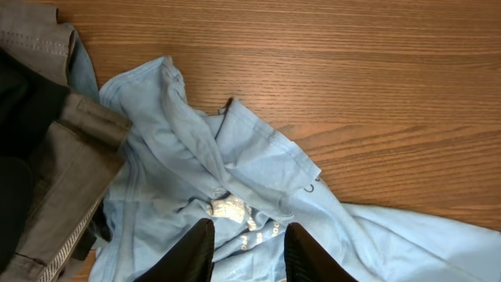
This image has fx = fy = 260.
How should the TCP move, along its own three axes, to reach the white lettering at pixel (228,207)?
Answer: Using the gripper's own axes, the move from the fingertips to the white lettering at pixel (228,207) is 1.1 inches left, 5.4 inches down and 6.8 inches forward.
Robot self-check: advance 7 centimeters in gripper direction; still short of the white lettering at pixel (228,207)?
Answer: Yes.
